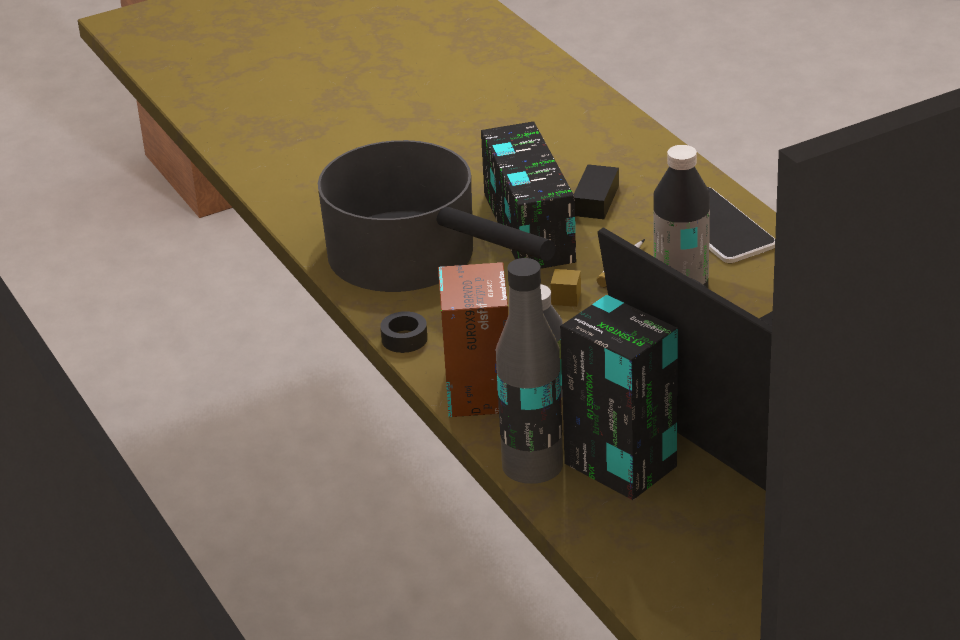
Q1. the depth at the box at (472, 335)? Report lengths in m.
A1. It's roughly 2.07 metres from the lens.

Q2. What's the camera's distance to the pot at (400, 194)? Report lengths in m.
A2. Looks like 2.44 metres.

Q3. Estimate how far from the lens the spot at (645, 311) is. Report lengths in m.
A3. I'd say 2.01 metres.

Q4. depth of the spot at (593, 175)
Report lengths in m.
A4. 2.45 metres from the camera.

Q5. How big is the depth gap between the spot at (50, 256) and the spot at (486, 293)? Report lengths in m.
A5. Close to 2.02 metres.

Q6. How far into the scene is the spot at (546, 258), counting from the camera? Report lengths in m.
A6. The depth is 2.16 metres.

Q7. Estimate the real-world distance between the box at (472, 335) and the pot at (400, 194). Report lengths in m.
A7. roughly 0.41 metres

Q8. quick check: the spot at (543, 513) or the spot at (541, 185) closer to cam?
A8. Going with the spot at (543, 513).

